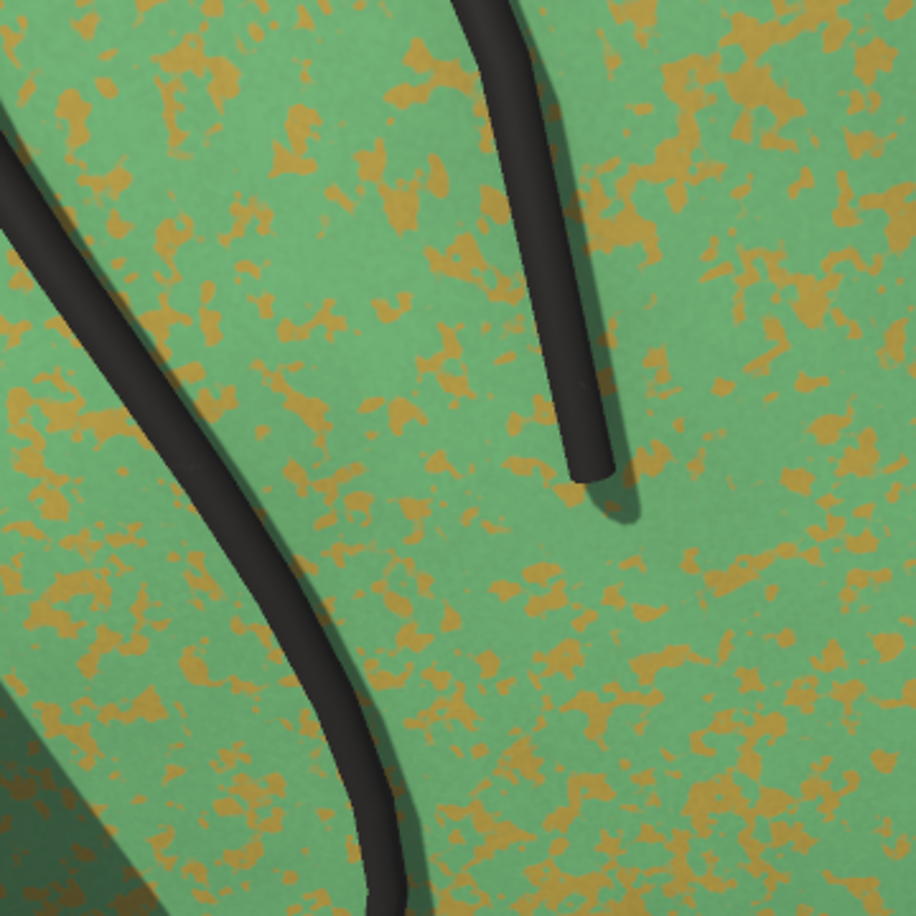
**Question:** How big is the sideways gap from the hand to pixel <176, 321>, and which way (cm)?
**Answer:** left by 2.6 centimeters

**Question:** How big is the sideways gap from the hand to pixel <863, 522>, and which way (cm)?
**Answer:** right by 3.0 centimeters

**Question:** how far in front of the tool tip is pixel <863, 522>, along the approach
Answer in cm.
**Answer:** about 0.6 centimeters

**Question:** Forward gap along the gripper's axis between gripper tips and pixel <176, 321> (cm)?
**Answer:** about 0.7 centimeters

